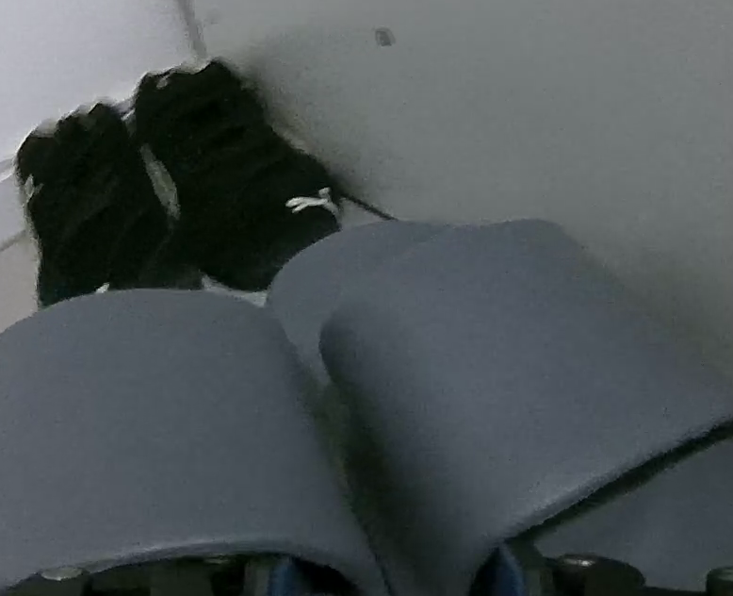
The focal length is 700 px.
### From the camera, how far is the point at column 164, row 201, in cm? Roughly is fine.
About 35 cm

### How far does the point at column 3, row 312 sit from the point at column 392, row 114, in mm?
About 239 mm

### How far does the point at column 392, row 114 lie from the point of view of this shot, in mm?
About 327 mm

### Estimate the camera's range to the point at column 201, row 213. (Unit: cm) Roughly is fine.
About 35 cm

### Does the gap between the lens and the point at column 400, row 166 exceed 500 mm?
No

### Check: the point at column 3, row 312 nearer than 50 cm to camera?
Yes

